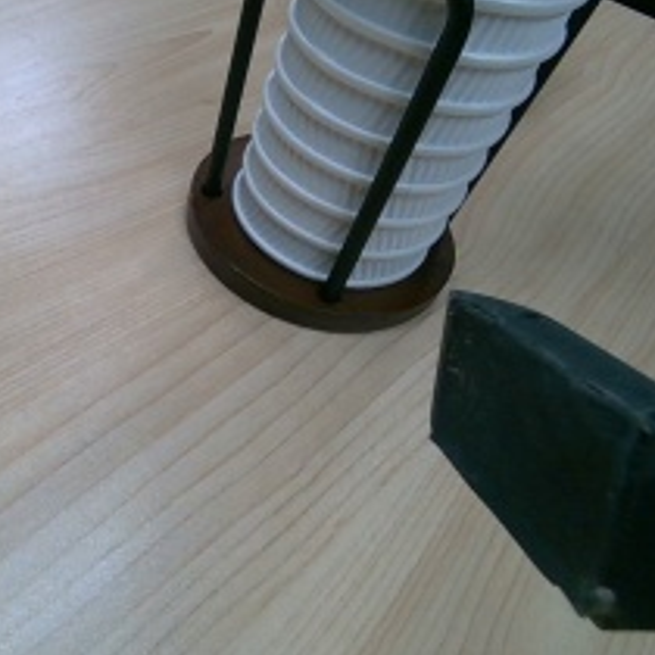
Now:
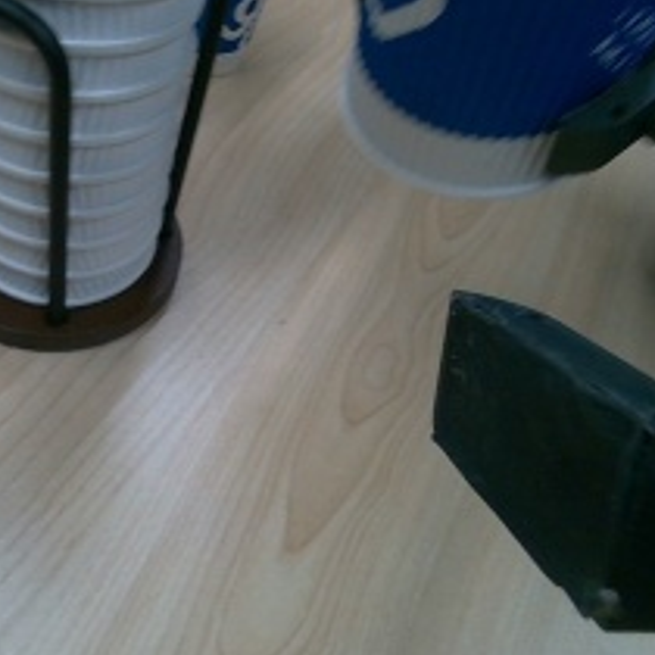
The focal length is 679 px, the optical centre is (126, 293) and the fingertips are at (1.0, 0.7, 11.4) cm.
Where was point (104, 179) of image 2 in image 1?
[441, 153]
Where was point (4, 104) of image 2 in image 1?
[368, 55]
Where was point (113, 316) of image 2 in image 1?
[385, 305]
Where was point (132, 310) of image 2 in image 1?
[405, 302]
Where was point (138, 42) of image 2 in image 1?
[538, 5]
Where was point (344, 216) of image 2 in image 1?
[619, 253]
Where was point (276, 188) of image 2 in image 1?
[541, 213]
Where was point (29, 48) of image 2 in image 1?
out of view
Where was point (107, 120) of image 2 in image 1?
[472, 88]
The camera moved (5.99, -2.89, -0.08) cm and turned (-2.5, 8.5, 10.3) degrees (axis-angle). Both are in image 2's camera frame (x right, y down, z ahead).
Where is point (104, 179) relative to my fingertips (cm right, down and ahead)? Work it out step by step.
Same point in image 1: (441, 153)
Lens distortion: small
Without the rotation = (441, 153) rotated by (2.5, -8.5, -10.3) degrees = (298, 87)
Shift in x = 298 − 104 = 194 px
Pixels from centre = 298 − 126 = 172 px
Depth = (focal length × move right − pixels from centre × move ahead) ÷ shift = (679 × 5.99 − 172 × (-0.08)) ÷ 194 = (4067.21 − (-13.76)) ÷ 194 = 4080.97 ÷ 194 = 21.0 cm
Right of the camera = (x − centre x) × depth ÷ focal length = (104 − 126) × 21.0 ÷ 679 = -0.7 cm
Down from the camera = (y − centre y) × depth ÷ focal length = (179 − 293) × 21.0 ÷ 679 = -3.5 cm
Offset = (right, down, depth) − fingertips = (-0.7, -3.5, 21.0) − (1.0, 0.7, 11.4) = (-1.7, -4.2, 9.6) cm
Between the fingers? no
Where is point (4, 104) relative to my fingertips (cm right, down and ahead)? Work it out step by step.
Same point in image 1: (368, 55)
Lens distortion: small
Without the rotation = (368, 55) rotated by (2.5, -8.5, -10.3) degrees = (216, 0)
Shift in x = 216 − 4 = 212 px
Pixels from centre = 216 − 126 = 90 px
Depth = (focal length × move right − pixels from centre × move ahead) ÷ shift = (679 × 5.99 − 90 × (-0.08)) ÷ 212 = (4067.21 − (-7.2)) ÷ 212 = 4074.41 ÷ 212 = 19.2 cm
Right of the camera = (x − centre x) × depth ÷ focal length = (4 − 126) × 19.2 ÷ 679 = -3.4 cm
Down from the camera = (y − centre y) × depth ÷ focal length = (104 − 293) × 19.2 ÷ 679 = -5.3 cm
Offset = (right, down, depth) − fingertips = (-3.4, -5.3, 19.2) − (1.0, 0.7, 11.4) = (-4.4, -6.0, 7.8) cm
Between the fingers? no
